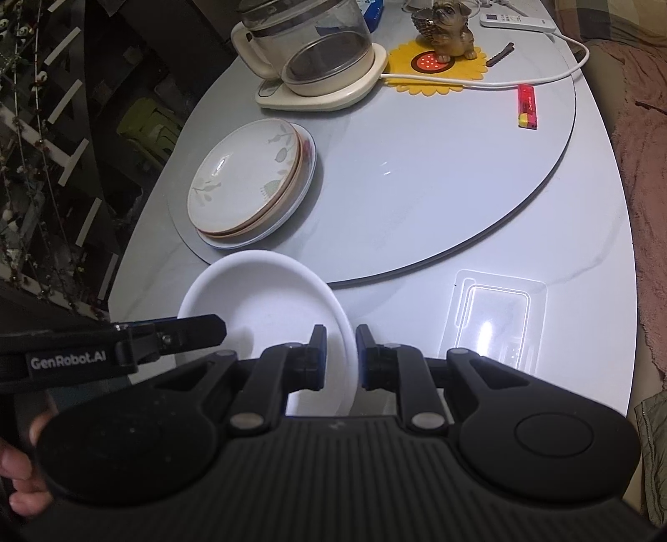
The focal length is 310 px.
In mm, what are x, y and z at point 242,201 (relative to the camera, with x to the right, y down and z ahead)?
(-127, -72, 398)

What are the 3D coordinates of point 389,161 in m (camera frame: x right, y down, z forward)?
(0.064, -0.116, 0.366)

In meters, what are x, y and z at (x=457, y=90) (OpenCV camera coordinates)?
(0.170, -0.234, 0.371)

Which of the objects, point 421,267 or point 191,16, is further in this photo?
point 191,16

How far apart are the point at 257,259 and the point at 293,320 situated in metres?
0.04

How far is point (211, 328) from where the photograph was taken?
0.15 m

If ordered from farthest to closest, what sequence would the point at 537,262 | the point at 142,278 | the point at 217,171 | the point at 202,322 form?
the point at 142,278
the point at 217,171
the point at 537,262
the point at 202,322

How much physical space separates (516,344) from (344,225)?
0.23m

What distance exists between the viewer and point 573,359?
223mm

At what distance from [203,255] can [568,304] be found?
471 millimetres

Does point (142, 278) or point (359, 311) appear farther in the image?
point (142, 278)

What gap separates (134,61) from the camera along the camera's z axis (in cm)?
164.4

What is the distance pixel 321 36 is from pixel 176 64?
1.69m

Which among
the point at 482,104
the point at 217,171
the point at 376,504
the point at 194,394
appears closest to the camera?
the point at 376,504

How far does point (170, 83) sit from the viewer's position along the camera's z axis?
193.5cm

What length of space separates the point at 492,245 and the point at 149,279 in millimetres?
557

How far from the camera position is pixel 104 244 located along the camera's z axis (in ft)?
4.87

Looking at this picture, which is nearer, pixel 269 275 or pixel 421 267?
pixel 269 275

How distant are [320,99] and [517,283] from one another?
1.169 feet

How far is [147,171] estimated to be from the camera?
203.5 centimetres

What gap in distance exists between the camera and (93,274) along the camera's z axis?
4.069ft

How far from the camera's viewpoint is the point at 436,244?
0.30 metres

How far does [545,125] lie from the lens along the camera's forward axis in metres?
0.30
